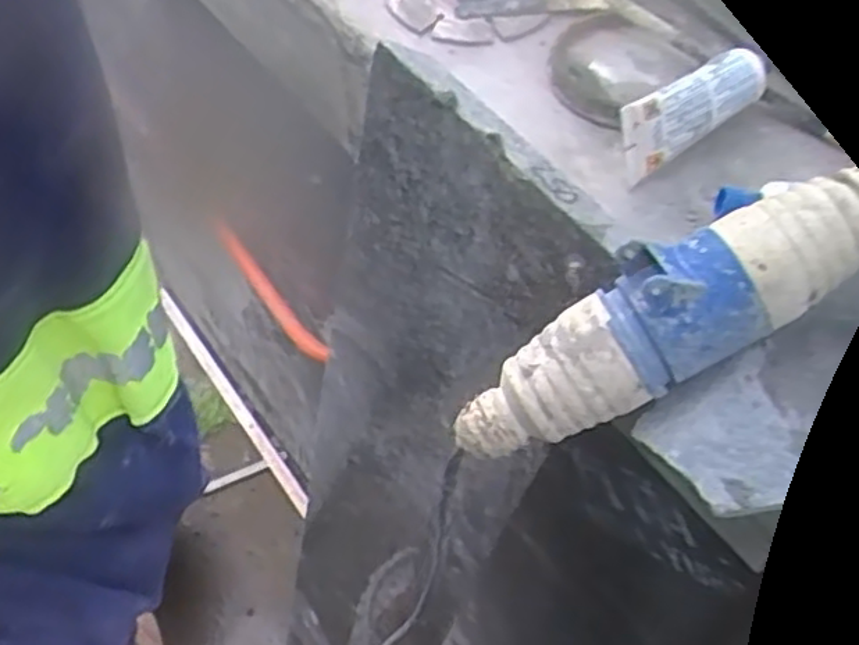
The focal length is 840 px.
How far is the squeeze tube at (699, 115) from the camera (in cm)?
41.6
